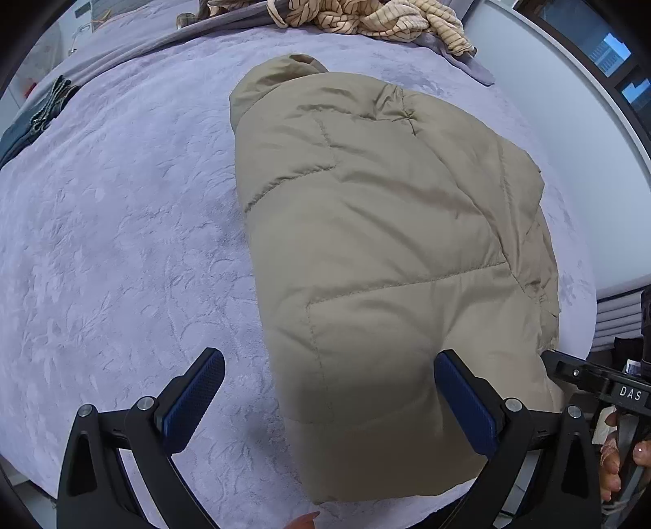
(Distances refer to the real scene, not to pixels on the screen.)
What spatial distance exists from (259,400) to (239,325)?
0.063 metres

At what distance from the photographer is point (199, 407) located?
79 mm

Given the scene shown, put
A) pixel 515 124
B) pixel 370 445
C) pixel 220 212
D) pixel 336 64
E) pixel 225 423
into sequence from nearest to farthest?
pixel 370 445 < pixel 225 423 < pixel 220 212 < pixel 336 64 < pixel 515 124

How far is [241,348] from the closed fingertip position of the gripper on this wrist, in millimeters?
89

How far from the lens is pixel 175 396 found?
0.067m

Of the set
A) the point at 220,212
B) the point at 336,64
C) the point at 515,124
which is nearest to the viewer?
the point at 220,212

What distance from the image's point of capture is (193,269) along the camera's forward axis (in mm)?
195

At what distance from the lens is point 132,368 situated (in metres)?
0.174

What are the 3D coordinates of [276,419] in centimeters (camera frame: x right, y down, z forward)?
(-4.1, 11.3, 17.7)

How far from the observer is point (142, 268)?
189 mm

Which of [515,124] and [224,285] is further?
[515,124]

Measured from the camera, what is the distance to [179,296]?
7.42 inches

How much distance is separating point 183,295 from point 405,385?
18.3 cm

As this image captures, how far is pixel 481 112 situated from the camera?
35.9 cm

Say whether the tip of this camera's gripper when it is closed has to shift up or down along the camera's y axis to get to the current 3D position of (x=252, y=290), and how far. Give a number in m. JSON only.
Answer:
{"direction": "up", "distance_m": 0.026}

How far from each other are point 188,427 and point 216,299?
5.37 inches

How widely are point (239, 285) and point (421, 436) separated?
0.554 ft

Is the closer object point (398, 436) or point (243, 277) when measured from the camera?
point (398, 436)

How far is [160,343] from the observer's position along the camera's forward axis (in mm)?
179

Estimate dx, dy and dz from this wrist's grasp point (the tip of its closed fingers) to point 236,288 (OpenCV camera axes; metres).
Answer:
(-0.074, -0.027, 0.064)

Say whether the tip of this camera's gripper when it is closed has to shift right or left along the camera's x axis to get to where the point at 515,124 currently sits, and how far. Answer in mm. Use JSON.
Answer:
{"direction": "right", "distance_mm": 436}

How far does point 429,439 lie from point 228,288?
0.178 m

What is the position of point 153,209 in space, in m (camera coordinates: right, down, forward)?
(-0.174, -0.069, 0.200)

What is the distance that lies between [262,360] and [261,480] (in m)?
0.110

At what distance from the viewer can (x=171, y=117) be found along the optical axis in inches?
9.26

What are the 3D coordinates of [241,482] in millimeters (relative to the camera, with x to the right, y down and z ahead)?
(-73, 173, 152)

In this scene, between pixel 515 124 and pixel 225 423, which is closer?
pixel 225 423
